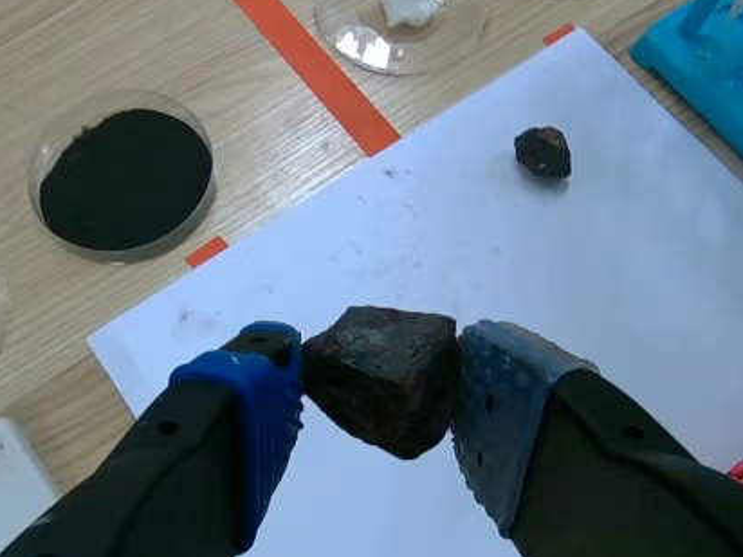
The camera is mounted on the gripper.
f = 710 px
Q1. Before I do anything, I need to know how wide the dark rough mineral chunk at column 381, row 370 is. Tell me briefly.
A1. About 3.1cm across.

Q2. Distance of the dark rough mineral chunk at column 381, row 370 from the lens? Tell me briefly.
A2. Close to 13.4cm.

